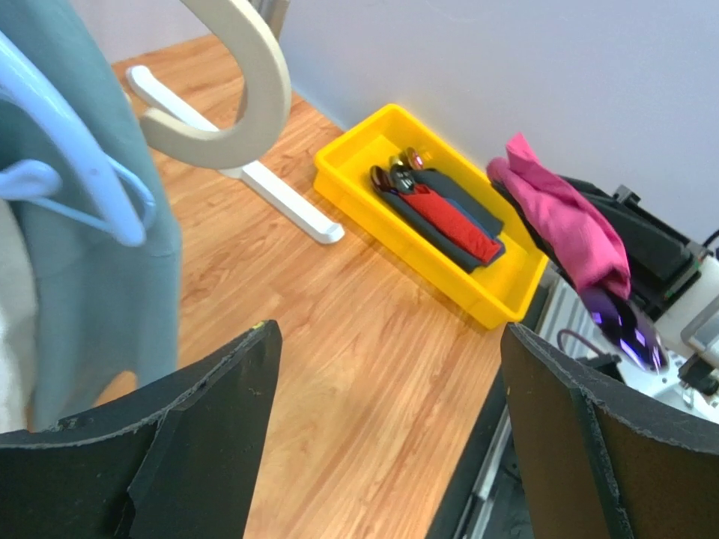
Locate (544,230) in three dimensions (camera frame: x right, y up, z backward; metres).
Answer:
(0.122, 0.026, -0.313)

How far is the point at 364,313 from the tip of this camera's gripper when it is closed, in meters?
0.49

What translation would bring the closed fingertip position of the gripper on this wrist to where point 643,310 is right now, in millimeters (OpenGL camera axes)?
(170, -5, -145)

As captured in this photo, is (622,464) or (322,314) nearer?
(622,464)

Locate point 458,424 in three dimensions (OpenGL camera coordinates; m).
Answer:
(0.125, -0.195, -0.601)

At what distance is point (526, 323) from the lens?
769mm

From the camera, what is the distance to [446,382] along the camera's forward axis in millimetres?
630

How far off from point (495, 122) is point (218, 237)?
1.570 ft

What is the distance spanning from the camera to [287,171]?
0.73 metres

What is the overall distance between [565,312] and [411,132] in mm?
411

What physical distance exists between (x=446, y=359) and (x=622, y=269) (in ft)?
1.28

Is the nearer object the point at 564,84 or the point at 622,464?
the point at 622,464

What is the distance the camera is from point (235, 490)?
0.11 m

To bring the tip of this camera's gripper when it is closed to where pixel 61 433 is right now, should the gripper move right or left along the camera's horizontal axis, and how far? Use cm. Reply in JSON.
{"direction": "left", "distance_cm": 5.1}

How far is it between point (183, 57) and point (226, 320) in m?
0.47

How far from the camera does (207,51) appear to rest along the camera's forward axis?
0.82 meters

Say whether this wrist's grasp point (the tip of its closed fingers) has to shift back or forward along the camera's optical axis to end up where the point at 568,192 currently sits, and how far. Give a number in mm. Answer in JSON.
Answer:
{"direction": "forward", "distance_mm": 154}

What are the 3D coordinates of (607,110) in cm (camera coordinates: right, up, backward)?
(36.7, 23.6, -69.5)

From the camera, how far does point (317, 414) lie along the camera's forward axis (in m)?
0.54

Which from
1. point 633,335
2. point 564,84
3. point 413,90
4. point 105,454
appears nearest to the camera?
point 105,454

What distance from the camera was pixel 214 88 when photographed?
0.78m

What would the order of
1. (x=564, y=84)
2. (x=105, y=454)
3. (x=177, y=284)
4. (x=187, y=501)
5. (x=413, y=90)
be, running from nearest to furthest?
1. (x=105, y=454)
2. (x=187, y=501)
3. (x=177, y=284)
4. (x=564, y=84)
5. (x=413, y=90)

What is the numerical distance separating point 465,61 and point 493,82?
0.06 meters

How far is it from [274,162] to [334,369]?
1.091 ft

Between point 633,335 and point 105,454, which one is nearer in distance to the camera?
point 105,454

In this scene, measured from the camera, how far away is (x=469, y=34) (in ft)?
2.40

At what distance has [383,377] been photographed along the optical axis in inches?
23.53
